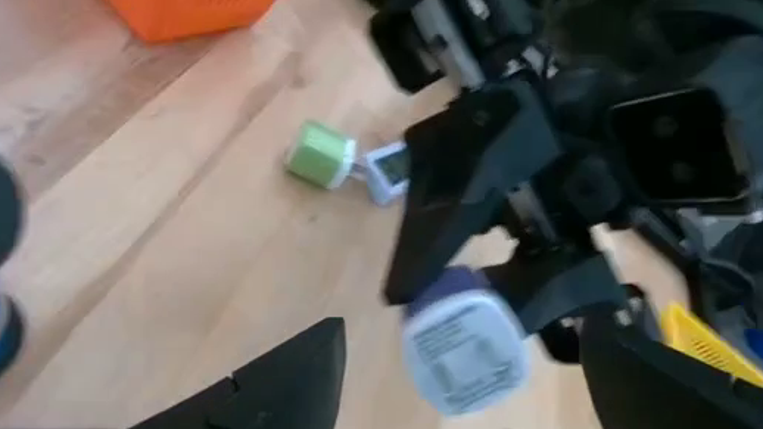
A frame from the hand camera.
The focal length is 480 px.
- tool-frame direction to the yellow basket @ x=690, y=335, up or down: Down.
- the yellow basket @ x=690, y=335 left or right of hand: Right.
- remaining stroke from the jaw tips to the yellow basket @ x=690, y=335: 274 mm.
